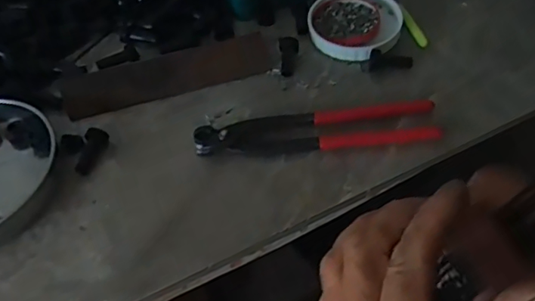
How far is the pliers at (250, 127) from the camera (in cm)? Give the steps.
Edge pixels: (196, 153), (435, 127)
Real size across the line of sight ≈ 19.6 cm
Size in pixels = sqrt((435 - 196)^2 + (153 - 127)^2) = 240 px
Focal length ≈ 540 px
Depth = focal length * real size / size in pixels = 540 * 19.6 / 240 = 44.1 cm
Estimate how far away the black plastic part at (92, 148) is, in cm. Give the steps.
Edge pixels: (99, 128), (85, 175)
Real size across the line of sight ≈ 4.0 cm
Size in pixels = sqrt((99 - 85)^2 + (175 - 128)^2) = 49 px
Depth = focal length * real size / size in pixels = 540 * 4.0 / 49 = 44.1 cm
